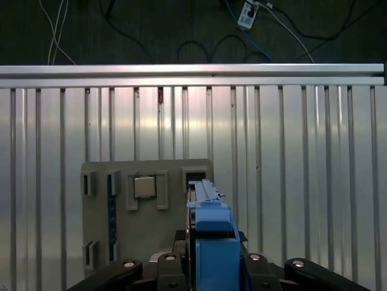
Question: I'm curious how wide the chip near (144, 187) is.
Answer: 1.3 inches

Question: Please determine how far apart the grey holder near (146, 243) and the chip near (144, 187) are.
Answer: 3.5 inches

